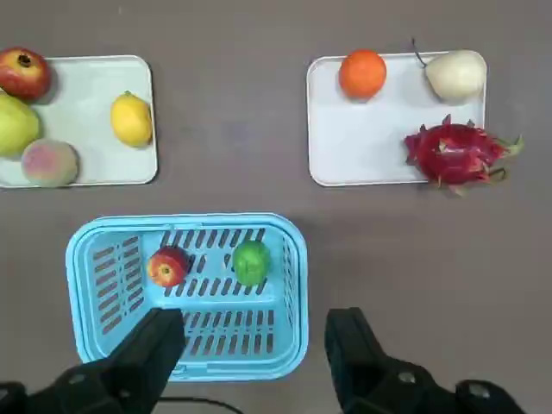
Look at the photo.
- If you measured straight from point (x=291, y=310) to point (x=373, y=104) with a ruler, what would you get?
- 14.7 inches
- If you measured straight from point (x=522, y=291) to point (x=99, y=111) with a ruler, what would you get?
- 33.2 inches
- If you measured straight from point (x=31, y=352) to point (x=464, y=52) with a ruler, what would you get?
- 37.0 inches
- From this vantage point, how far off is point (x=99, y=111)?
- 22.9 inches
